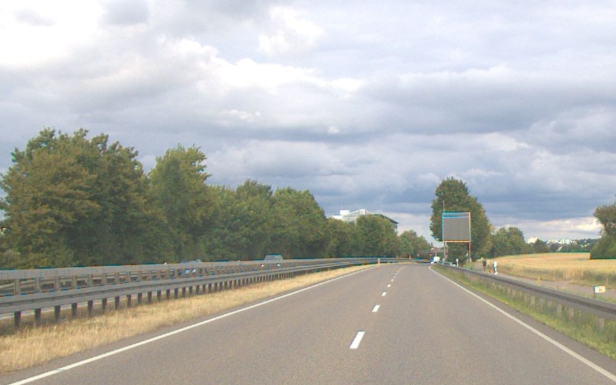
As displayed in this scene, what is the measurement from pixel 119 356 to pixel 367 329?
7.40 metres

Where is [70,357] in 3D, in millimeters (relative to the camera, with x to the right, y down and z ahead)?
(-3500, 2349, 16756)

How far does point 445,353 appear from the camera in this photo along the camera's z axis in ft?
57.0

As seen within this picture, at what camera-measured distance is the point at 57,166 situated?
66133 millimetres

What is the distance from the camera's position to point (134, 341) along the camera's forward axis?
773 inches

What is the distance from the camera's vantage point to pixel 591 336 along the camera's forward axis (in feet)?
64.8

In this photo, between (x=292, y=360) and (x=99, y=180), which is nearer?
(x=292, y=360)

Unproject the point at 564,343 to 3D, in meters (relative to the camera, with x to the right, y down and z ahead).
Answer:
(4.49, 2.53, 18.88)

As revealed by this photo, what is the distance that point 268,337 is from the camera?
20700 millimetres

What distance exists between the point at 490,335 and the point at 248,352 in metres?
5.77

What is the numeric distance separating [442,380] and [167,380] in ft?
11.0

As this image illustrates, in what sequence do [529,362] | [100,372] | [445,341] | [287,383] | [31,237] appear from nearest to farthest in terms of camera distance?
[287,383] → [100,372] → [529,362] → [445,341] → [31,237]

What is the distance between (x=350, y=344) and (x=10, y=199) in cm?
5243

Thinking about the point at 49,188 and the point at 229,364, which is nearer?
the point at 229,364

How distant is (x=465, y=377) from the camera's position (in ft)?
45.3

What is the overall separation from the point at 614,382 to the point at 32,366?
769 centimetres

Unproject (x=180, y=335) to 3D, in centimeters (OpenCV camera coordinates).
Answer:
(-239, 258, 2109)

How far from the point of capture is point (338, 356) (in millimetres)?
16953

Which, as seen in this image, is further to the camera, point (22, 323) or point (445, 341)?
point (22, 323)

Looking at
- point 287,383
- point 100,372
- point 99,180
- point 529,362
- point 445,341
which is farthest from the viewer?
point 99,180

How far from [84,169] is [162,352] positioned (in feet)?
187

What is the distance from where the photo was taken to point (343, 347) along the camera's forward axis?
18380mm

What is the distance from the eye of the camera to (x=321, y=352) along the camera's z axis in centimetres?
1766
